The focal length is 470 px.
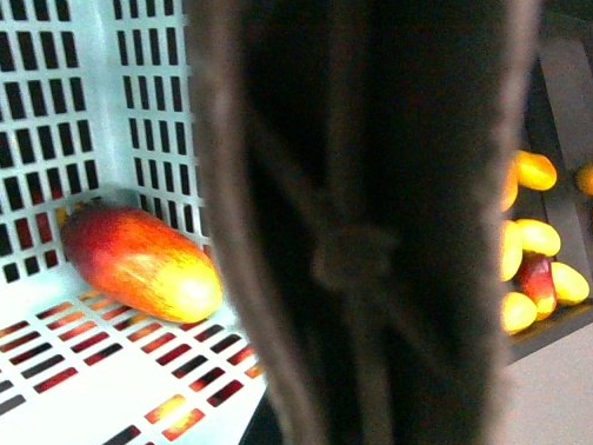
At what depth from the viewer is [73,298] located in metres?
0.30

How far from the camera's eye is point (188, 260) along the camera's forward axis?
279 millimetres

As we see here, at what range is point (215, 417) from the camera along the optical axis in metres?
0.23

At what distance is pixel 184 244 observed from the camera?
0.934ft

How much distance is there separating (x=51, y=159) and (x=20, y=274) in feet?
0.25

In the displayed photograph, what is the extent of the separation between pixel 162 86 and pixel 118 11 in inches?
2.10

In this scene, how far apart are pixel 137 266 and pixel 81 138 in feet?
0.32

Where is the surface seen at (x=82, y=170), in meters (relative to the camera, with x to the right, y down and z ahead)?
(-0.141, -0.035, 0.303)

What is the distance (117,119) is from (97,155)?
2.8 centimetres

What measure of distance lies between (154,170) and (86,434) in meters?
0.16

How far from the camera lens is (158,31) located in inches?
10.36

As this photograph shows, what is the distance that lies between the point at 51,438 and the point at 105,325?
7.7 cm

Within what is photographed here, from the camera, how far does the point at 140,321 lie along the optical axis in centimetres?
28.3

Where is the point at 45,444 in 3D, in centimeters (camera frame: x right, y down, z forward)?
(-12.1, 10.7, 21.2)

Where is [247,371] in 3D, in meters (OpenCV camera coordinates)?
(-0.027, 0.081, 0.251)

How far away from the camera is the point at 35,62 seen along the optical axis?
0.27 m

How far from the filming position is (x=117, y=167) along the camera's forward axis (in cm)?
31.5

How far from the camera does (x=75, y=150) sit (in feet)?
0.98
